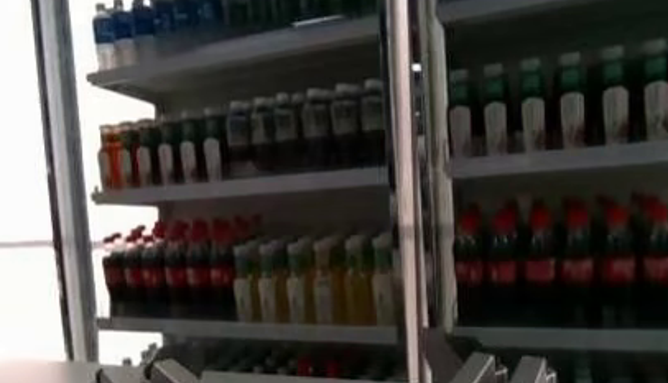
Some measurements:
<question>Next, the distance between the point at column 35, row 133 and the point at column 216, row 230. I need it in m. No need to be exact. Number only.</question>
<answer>1.45</answer>
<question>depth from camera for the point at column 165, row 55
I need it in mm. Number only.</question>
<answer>1510</answer>
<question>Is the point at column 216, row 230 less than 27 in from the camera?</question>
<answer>no</answer>
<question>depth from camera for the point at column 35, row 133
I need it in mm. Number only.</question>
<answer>2432</answer>
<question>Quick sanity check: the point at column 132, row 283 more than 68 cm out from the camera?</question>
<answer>yes</answer>
